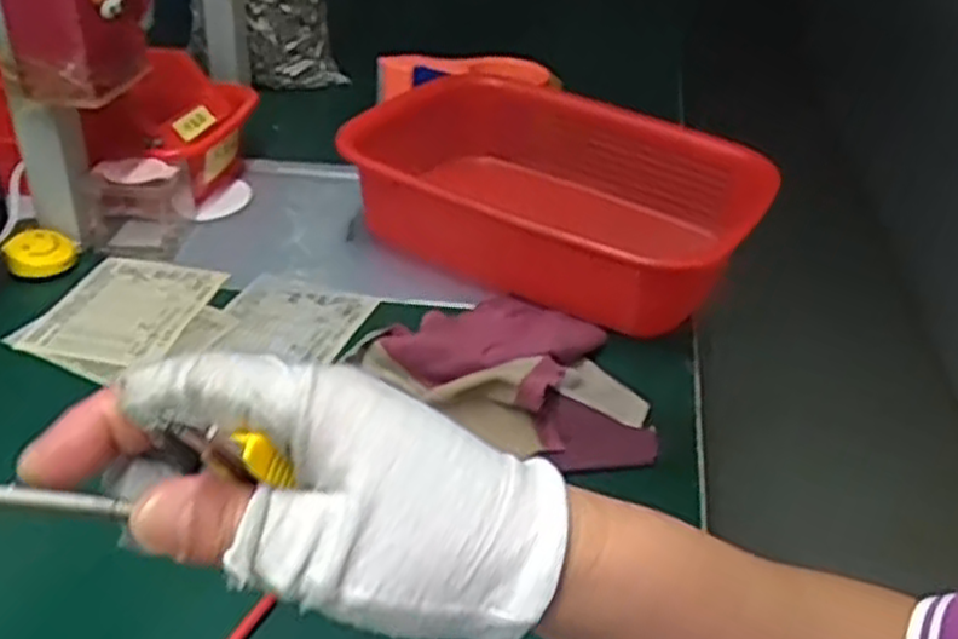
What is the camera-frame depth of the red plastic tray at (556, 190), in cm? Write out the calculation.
Edges: (344, 125), (732, 257)
Actual span across the view ≈ 31.2 cm
Span in the image = √((732 - 344)² + (257 - 125)²) = 410 px
Focal length ≈ 900 px
Distance = focal length × actual span / span in the image = 900 × 31.2 / 410 = 68.5 cm
